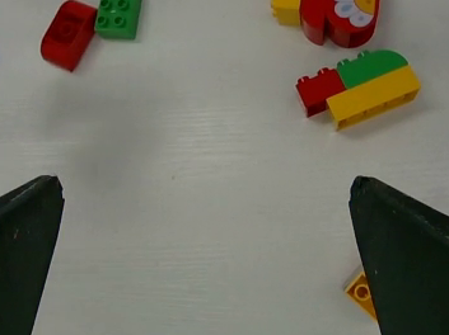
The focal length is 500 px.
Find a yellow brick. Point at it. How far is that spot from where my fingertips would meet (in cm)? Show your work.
Where the fingertips would meet: at (203, 187), depth ≈ 14.9 cm
Yellow brick: at (394, 88), depth ≈ 35.2 cm
Ahead = object depth − fingertip depth = 35.2 − 14.9 = 20.3 cm
Right of the fingertips ≈ 13.5 cm
Down from the fingertips ≈ -4.1 cm
Straight-line distance = √(ahead² + right² + down²) = √(20.3² + 13.5² + (-4.1)²) = 24.7 cm
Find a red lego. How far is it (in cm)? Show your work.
Position in the image: (70, 33)
Edges: (54, 64), (84, 4)
Size in pixels = √((84 − 54)² + (64 − 4)²) = 67 px
Actual size ≈ 5.9 cm
Depth = focal length × actual size ÷ size in pixels = 500 × 5.9 ÷ 67 = 44.0 cm
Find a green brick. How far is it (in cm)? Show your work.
Position in the image: (121, 5)
Edges: (98, 10), (138, 16)
Size in pixels = √((138 − 98)² + (16 − 10)²) = 40 px
Actual size ≈ 3.6 cm
Depth = focal length × actual size ÷ size in pixels = 500 × 3.6 ÷ 40 = 45.0 cm
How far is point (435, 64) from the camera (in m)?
0.380
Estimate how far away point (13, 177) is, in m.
0.436
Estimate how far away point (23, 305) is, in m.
0.121
